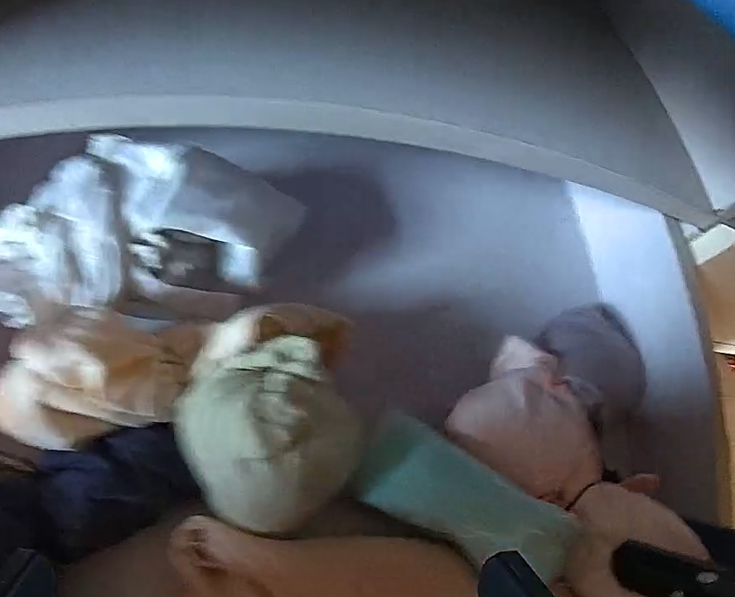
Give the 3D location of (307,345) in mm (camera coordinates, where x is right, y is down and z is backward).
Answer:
(-21, 17, -178)

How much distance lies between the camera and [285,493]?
16.5 cm

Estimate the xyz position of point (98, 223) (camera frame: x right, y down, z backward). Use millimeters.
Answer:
(-107, -35, -186)

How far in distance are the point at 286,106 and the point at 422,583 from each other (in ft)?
0.639

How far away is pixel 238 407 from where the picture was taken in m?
0.161

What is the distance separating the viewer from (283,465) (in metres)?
0.161

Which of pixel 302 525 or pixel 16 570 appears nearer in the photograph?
pixel 16 570

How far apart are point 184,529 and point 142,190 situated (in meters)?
0.140

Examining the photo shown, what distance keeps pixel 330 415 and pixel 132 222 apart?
11.2 cm

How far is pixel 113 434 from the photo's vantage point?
0.563 feet

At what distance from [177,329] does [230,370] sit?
4.0cm

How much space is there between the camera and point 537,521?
18.6 centimetres

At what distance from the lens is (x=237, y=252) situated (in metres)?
0.214

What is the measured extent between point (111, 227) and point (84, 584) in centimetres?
15.2

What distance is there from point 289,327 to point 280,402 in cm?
3.5

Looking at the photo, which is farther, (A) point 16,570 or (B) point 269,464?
(B) point 269,464

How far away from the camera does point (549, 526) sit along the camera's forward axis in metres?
0.185

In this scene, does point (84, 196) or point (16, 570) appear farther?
point (84, 196)

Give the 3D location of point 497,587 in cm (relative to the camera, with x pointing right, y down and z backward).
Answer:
(3.0, 5.9, -9.3)

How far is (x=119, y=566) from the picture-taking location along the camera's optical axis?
0.169 m

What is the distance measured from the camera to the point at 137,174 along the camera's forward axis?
0.645 ft
